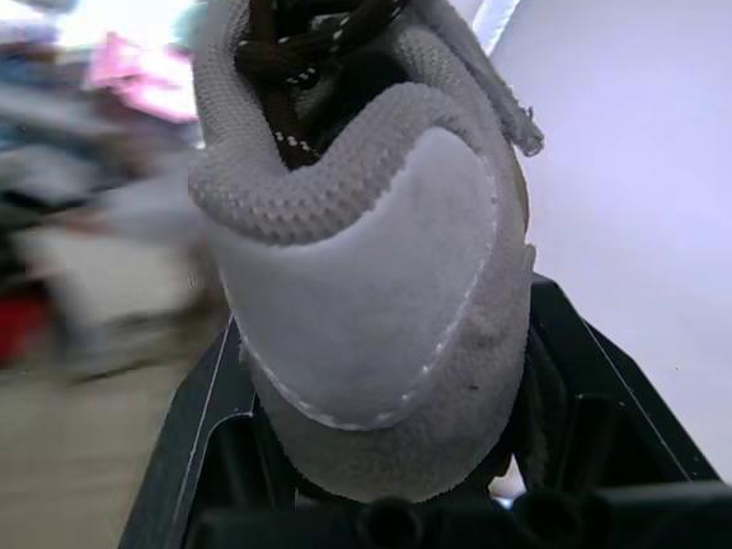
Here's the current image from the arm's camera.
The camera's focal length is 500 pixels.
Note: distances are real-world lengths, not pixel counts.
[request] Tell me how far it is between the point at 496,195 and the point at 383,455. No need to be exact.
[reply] 4 cm
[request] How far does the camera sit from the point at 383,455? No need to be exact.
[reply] 6 cm
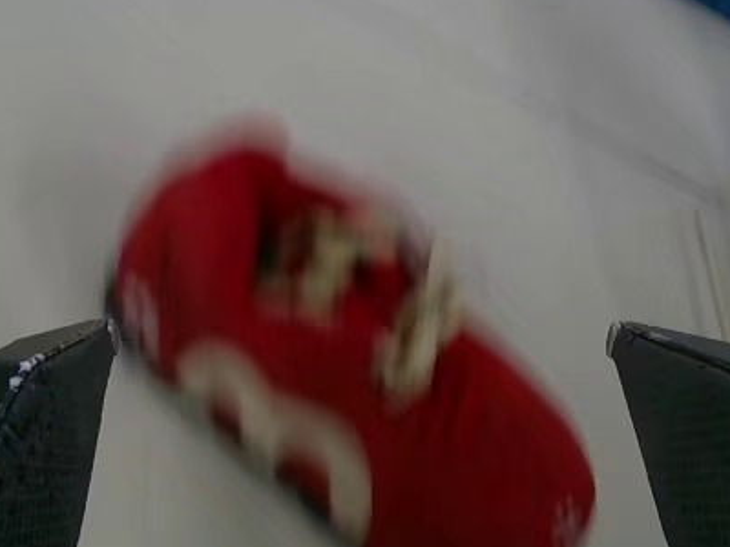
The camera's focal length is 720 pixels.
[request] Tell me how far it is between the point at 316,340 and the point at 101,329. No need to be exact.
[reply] 8 cm
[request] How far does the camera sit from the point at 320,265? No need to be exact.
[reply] 18 cm
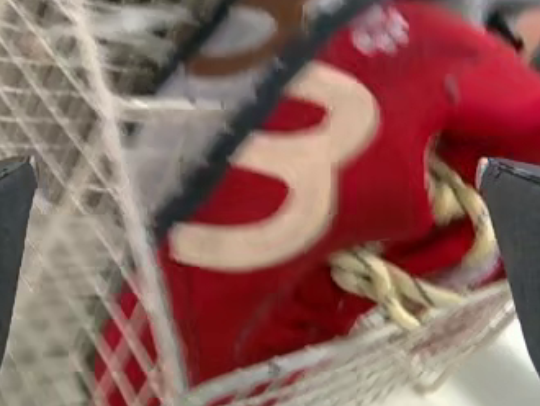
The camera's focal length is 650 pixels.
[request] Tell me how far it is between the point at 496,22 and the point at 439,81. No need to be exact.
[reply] 12 cm
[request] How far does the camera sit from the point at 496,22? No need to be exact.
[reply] 26 cm
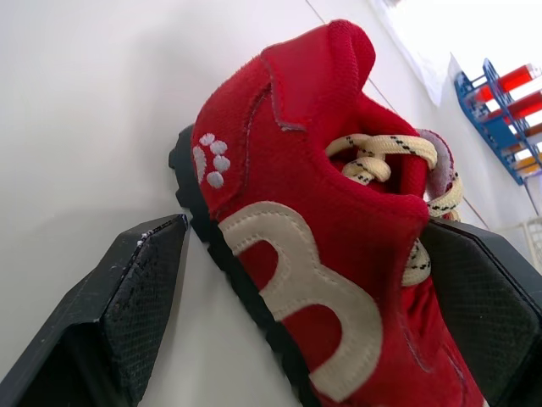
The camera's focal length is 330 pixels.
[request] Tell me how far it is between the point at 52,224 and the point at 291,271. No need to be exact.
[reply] 6 cm
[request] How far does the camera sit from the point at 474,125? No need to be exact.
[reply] 51 cm
